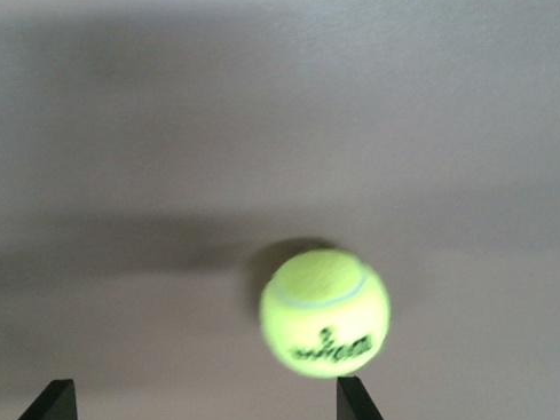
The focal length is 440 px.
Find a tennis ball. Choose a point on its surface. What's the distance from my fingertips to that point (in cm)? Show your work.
Where the fingertips would meet: at (207, 387), depth ≈ 16.4 cm
Tennis ball: at (323, 304), depth ≈ 21.1 cm
Forward = object depth - fingertip depth = 21.1 - 16.4 = 4.7 cm
Right of the fingertips ≈ 5.2 cm
Down from the fingertips ≈ -2.2 cm
Straight-line distance = sqrt(forward^2 + right^2 + down^2) = sqrt(4.7^2 + 5.2^2 + (-2.2)^2) = 7.3 cm
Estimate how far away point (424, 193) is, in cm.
24.5
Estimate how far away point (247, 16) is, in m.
0.205
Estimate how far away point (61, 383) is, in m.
0.143
